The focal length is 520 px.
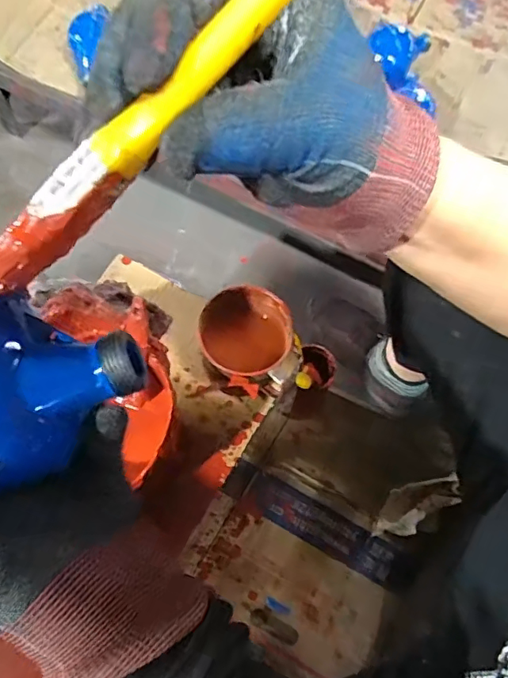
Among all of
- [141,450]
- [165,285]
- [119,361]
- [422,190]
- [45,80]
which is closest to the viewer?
[119,361]

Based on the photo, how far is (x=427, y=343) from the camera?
467 millimetres

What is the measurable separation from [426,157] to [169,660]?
233 millimetres

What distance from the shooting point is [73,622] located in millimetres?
169

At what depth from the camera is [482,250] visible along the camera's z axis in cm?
29.4

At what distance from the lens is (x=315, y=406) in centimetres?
81.3

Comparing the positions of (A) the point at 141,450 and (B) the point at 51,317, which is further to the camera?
(A) the point at 141,450

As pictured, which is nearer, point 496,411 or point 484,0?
point 496,411

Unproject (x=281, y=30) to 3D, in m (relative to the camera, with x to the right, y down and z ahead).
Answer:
(0.008, -0.100, 0.206)

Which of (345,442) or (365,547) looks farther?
(345,442)

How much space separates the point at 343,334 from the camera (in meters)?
0.842

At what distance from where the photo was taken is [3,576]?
0.165 metres

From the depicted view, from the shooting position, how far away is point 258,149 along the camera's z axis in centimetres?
19.4

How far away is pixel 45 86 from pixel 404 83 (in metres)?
0.590

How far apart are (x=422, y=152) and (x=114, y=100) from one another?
5.07 inches

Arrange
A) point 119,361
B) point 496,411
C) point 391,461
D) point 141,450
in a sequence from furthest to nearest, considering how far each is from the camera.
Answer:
point 391,461 > point 141,450 > point 496,411 > point 119,361

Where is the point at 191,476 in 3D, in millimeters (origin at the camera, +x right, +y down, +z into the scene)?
(-68, 154, 544)

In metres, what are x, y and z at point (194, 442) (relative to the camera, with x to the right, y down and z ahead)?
(-0.065, 0.118, 0.549)

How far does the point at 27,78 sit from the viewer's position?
0.968 m

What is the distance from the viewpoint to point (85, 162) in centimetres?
18.6

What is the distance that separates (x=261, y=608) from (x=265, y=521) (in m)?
0.123

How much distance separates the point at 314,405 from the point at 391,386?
0.119 metres

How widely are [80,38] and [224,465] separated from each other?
75.0 centimetres
